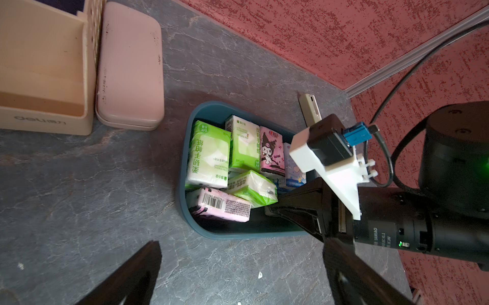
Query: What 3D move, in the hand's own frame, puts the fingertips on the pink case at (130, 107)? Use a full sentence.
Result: It's 13.4 cm to the left, 4.0 cm up and 14.2 cm forward.
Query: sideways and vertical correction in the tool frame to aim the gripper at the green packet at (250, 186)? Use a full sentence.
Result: Move the gripper 1.0 cm to the right and 4.4 cm down.
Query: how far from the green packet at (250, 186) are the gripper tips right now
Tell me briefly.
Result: 11.7 cm in a straight line.
